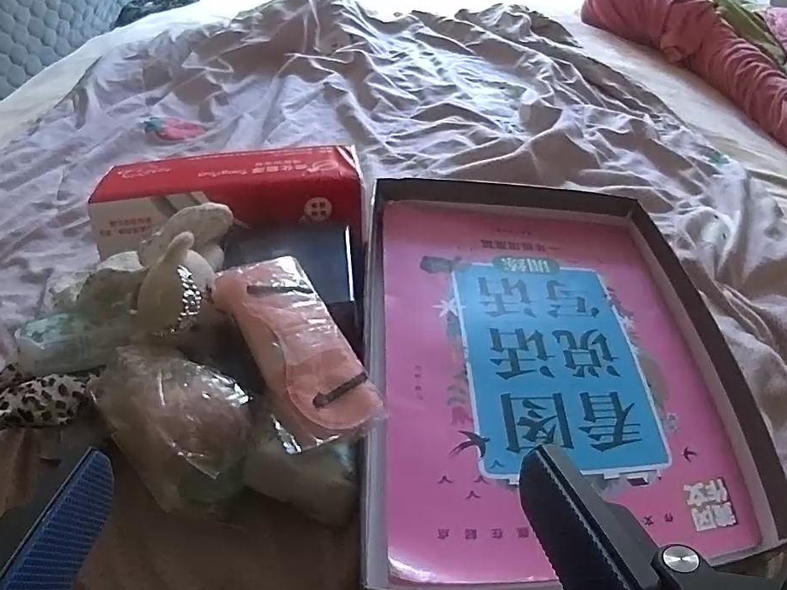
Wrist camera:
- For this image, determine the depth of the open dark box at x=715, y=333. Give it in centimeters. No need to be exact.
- Somewhere near 26 centimeters.
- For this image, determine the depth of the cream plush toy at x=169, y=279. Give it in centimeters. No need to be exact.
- Somewhere near 23 centimeters.
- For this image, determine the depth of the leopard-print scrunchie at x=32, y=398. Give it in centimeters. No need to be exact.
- Somewhere near 21 centimeters.
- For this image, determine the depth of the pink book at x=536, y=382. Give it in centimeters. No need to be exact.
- Somewhere near 28 centimeters.
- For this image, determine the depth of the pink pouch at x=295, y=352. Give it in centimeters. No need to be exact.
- Somewhere near 22 centimeters.
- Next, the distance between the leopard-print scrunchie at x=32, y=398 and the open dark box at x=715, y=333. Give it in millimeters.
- Approximately 383 millimeters.
